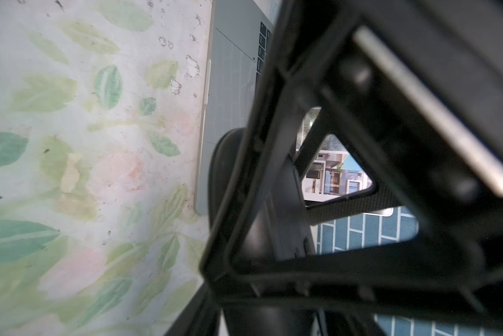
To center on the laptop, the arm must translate left.
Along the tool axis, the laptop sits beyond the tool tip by 29.4 cm.
